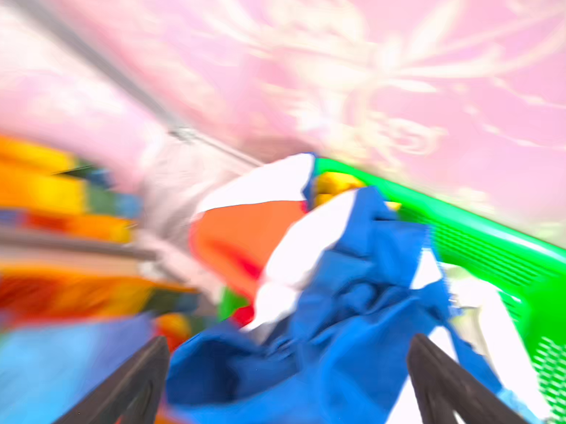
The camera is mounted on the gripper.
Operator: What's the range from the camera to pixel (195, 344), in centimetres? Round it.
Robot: Close to 23 cm.
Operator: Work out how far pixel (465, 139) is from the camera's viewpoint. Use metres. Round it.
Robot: Somewhere near 0.17 m.
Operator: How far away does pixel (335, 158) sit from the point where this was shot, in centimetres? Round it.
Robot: Maybe 32 cm.
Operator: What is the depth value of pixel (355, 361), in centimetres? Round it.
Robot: Looks like 21 cm.
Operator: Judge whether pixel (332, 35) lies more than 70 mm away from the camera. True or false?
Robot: true
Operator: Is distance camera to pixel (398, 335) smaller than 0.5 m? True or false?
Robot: true
